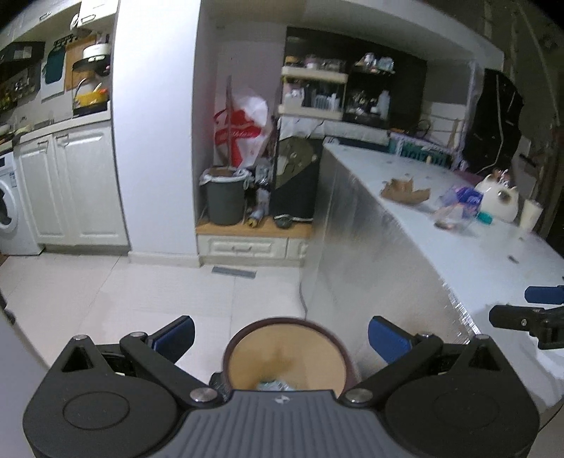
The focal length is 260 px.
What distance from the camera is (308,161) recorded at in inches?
50.16

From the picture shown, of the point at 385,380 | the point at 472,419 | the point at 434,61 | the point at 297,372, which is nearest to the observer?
the point at 472,419

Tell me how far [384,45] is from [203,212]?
1553mm

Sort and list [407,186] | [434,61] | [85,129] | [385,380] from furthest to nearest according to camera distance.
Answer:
[434,61], [85,129], [407,186], [385,380]

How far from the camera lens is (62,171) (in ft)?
3.508

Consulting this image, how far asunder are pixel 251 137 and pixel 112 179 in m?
0.789

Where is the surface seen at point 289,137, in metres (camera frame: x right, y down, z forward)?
(0.038, -0.592, 1.204)

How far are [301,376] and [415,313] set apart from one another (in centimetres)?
36.6

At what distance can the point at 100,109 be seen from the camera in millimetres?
937

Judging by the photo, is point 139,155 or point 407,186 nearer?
point 407,186

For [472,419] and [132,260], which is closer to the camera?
[472,419]

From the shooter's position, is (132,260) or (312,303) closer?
(312,303)

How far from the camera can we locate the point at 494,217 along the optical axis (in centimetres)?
61.9

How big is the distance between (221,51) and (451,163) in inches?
59.58

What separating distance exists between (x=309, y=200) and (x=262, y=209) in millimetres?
267

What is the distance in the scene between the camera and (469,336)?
0.827 feet

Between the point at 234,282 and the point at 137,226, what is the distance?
0.644 m

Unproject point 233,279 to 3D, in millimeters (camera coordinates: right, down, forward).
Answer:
(-261, 116, 1414)

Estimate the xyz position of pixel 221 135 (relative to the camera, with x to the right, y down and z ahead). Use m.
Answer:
(-0.373, -0.766, 1.486)

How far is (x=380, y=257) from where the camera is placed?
0.525 m

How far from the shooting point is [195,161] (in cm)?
118.8

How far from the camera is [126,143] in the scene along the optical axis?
3.439 ft

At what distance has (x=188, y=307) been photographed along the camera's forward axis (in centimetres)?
120.6
